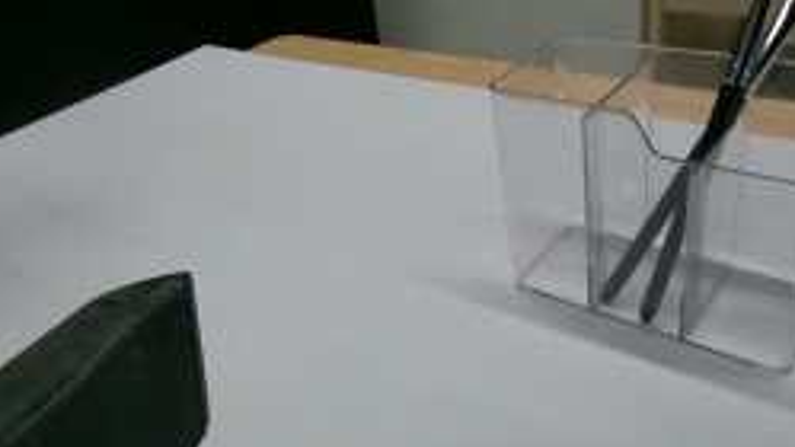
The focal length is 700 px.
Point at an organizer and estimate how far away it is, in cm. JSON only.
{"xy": [585, 189], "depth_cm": 27.1}
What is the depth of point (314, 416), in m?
0.280
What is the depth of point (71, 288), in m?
0.378
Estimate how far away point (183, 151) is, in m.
0.507
